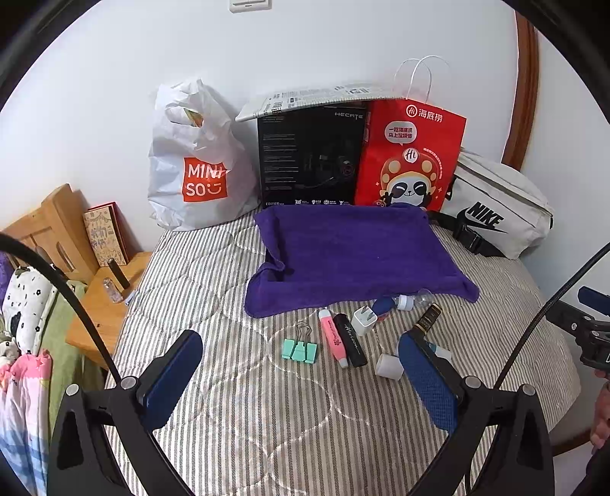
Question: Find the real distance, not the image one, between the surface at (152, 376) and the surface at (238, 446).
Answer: Approx. 21.0 centimeters.

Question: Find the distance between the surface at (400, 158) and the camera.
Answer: Approx. 42.1 centimeters.

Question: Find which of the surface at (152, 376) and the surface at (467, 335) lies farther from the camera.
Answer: The surface at (467, 335).

